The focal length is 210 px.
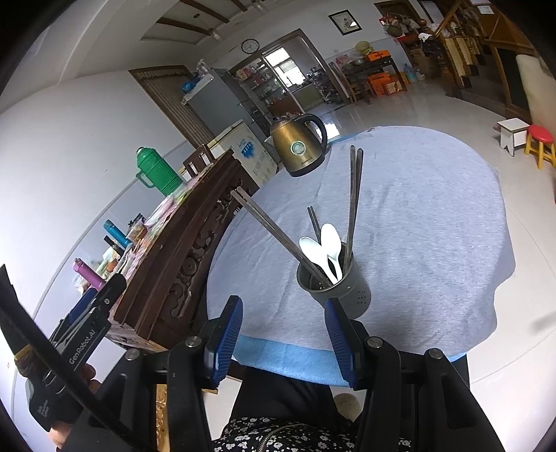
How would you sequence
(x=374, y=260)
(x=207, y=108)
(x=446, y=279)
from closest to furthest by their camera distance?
1. (x=446, y=279)
2. (x=374, y=260)
3. (x=207, y=108)

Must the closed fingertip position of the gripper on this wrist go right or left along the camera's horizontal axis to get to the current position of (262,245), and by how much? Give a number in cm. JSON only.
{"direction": "left", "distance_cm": 4.8}

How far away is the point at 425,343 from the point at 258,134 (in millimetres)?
3109

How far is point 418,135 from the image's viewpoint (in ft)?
1.677

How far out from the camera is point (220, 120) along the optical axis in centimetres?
269.2

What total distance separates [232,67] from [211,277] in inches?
191.90

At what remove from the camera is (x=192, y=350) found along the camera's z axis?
0.074 m

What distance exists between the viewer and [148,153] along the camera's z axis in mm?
848

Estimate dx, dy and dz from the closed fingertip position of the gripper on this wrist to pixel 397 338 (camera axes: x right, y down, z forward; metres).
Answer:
(0.158, 0.090, 0.107)

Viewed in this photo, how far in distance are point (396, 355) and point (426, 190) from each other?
43.5 centimetres

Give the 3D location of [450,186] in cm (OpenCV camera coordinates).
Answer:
(35.9, -12.2, 33.0)

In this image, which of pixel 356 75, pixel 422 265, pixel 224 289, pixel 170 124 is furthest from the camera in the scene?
pixel 356 75

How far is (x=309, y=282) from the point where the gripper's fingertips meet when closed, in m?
0.168

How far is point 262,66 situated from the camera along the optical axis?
134.92 inches

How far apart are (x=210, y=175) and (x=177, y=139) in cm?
192.2

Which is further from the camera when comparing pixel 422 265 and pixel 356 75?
pixel 356 75

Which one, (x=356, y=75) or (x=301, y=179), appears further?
(x=356, y=75)

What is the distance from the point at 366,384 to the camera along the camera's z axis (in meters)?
0.066

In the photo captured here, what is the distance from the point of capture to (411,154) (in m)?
0.472

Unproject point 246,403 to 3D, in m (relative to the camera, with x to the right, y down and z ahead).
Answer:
(-0.067, 0.315, 0.334)

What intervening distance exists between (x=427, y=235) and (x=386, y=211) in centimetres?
11.5

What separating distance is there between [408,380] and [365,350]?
1.01 inches

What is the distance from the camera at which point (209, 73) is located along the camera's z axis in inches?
85.36

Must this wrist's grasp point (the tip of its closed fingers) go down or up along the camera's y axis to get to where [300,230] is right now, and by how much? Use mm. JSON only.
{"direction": "up", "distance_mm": 72}

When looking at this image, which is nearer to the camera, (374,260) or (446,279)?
(446,279)

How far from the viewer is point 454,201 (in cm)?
30.5

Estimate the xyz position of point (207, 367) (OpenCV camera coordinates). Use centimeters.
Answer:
(-2.8, 4.8, 7.0)
